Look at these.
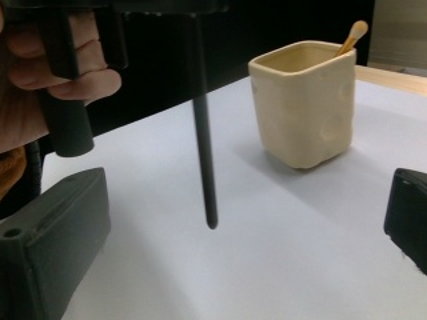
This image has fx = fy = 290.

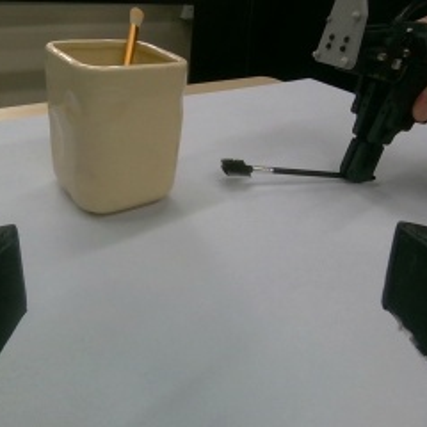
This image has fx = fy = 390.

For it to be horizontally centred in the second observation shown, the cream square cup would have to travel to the right.
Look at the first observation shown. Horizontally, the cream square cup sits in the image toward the right.
